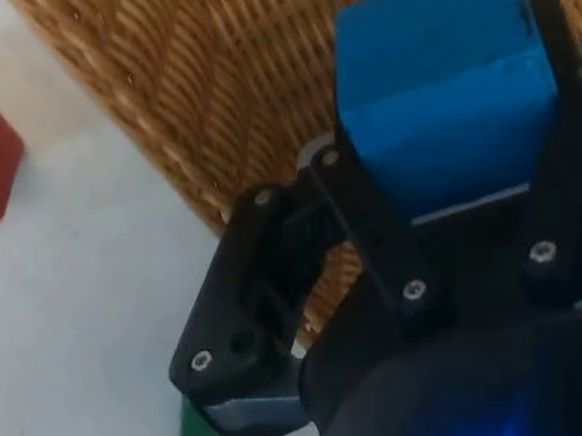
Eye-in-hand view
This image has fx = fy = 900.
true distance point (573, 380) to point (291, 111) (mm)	253
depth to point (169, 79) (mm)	301
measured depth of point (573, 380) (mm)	109
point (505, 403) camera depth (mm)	109
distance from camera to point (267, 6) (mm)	324
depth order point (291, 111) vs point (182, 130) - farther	point (291, 111)
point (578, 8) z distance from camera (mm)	330
